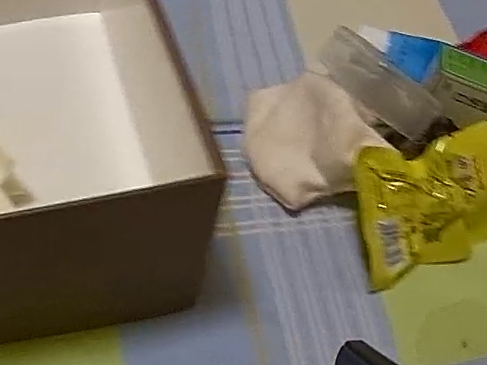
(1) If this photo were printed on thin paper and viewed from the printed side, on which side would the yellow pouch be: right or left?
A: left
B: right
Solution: B
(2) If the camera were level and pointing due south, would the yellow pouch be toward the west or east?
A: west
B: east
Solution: A
